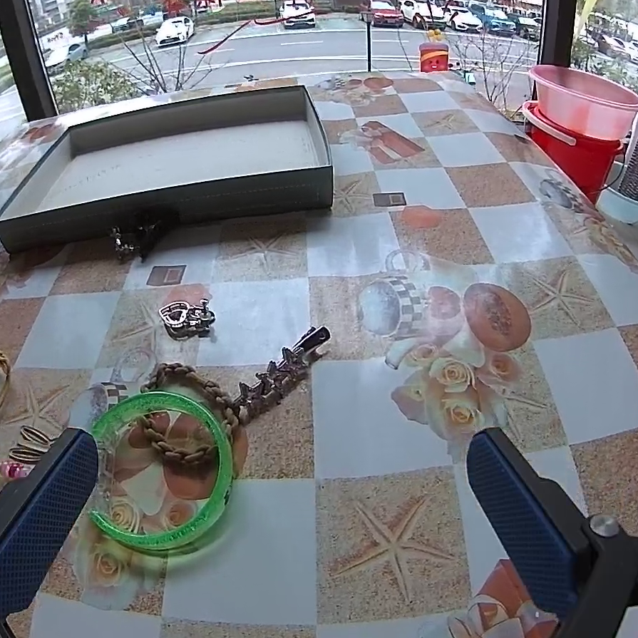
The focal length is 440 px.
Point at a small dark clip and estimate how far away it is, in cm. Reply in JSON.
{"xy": [140, 238], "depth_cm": 31.2}
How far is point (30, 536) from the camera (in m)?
0.07
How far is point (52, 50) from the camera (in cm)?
110.7
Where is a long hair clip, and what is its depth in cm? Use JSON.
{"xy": [286, 373], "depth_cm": 21.8}
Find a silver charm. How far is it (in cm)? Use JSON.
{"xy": [185, 316], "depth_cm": 25.5}
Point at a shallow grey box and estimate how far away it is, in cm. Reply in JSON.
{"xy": [177, 218], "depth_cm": 32.4}
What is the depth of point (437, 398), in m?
0.20
